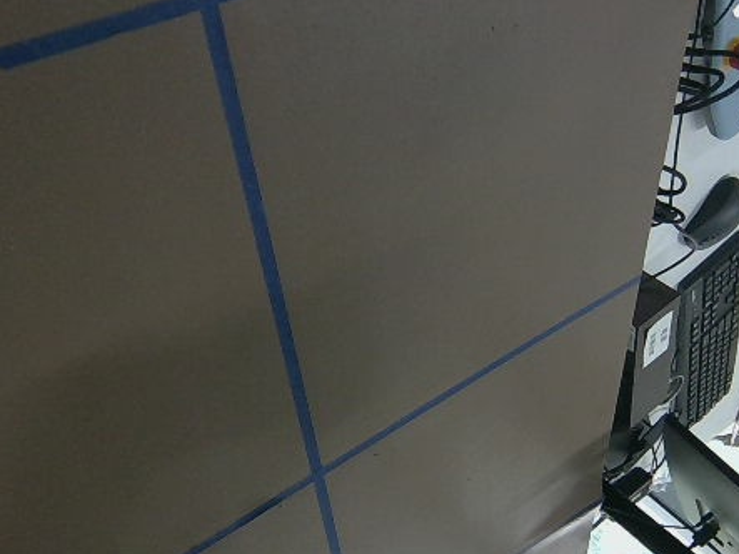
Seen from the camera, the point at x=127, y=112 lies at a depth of 395 millimeters.
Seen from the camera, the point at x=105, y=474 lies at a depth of 505 millimeters.
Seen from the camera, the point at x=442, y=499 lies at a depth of 794 millimeters.
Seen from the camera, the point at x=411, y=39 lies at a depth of 472 millimeters.
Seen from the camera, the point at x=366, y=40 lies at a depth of 455 millimeters.
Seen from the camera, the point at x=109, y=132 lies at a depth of 394 millimeters.
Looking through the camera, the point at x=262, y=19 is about 411 millimeters away.
